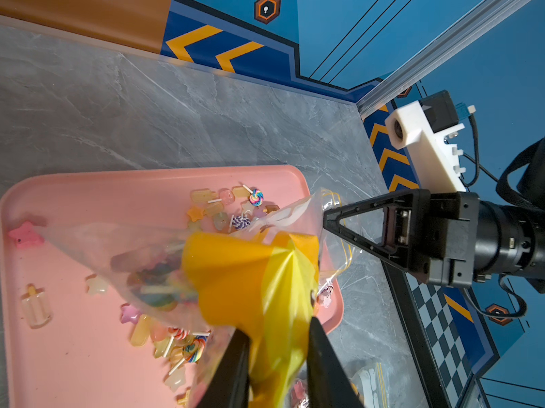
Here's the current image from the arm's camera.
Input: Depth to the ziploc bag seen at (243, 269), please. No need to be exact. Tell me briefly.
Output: About 8 cm.
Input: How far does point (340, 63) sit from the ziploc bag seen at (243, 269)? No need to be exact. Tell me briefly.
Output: Straight line: 58 cm.
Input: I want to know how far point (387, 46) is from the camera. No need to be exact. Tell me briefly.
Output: Close to 51 cm.
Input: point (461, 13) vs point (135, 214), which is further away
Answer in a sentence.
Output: Point (461, 13) lies farther out.
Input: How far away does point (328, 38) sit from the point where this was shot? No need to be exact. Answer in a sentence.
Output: Its depth is about 45 cm.
